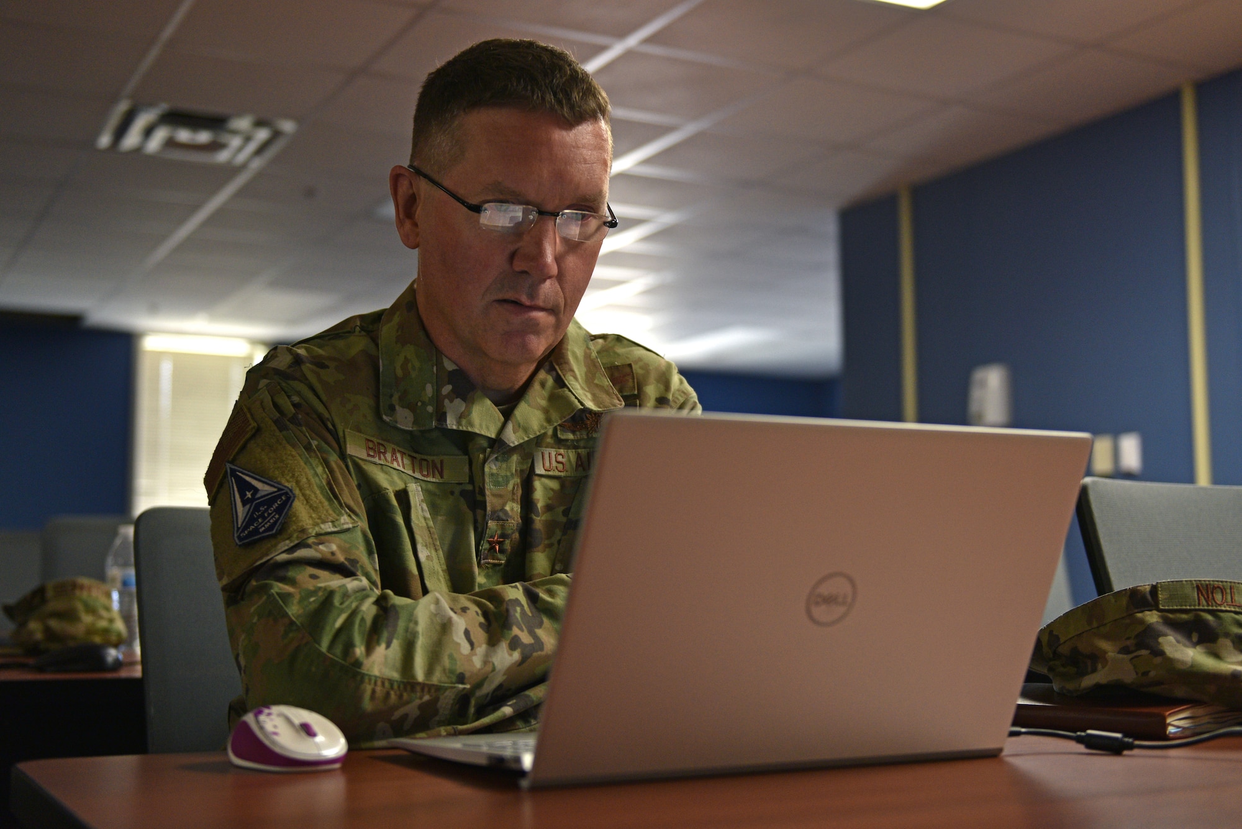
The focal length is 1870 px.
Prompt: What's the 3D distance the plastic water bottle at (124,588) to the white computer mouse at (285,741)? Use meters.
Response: Approximately 1.73 m.

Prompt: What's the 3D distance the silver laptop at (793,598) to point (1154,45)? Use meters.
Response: Approximately 3.19 m.

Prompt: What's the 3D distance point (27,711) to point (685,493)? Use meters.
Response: Approximately 1.39 m.

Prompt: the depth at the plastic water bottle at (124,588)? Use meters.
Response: Approximately 2.95 m.

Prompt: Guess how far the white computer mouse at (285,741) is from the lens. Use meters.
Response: Approximately 1.31 m.

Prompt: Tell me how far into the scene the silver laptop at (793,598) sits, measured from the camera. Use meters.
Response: Approximately 1.24 m.

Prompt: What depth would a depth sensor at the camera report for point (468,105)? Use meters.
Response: Approximately 1.79 m.

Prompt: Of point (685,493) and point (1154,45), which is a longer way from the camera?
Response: Point (1154,45).

